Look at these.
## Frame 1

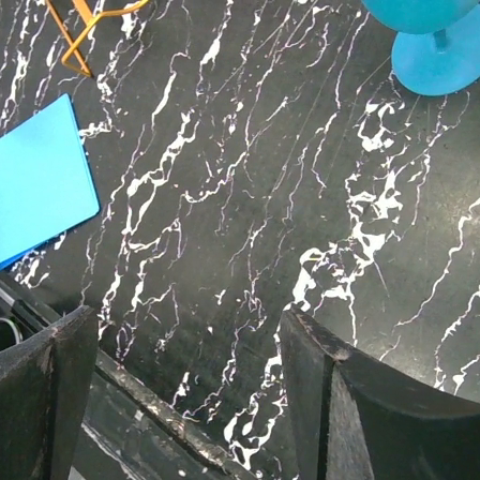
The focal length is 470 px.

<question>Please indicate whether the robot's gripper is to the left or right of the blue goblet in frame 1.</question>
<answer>left</answer>
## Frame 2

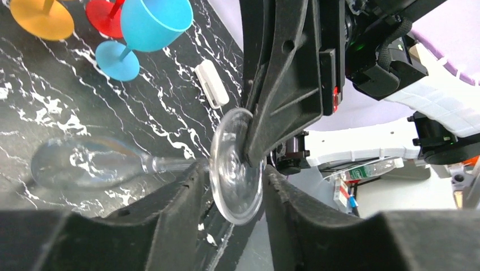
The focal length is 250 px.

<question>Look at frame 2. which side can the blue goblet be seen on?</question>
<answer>left</answer>
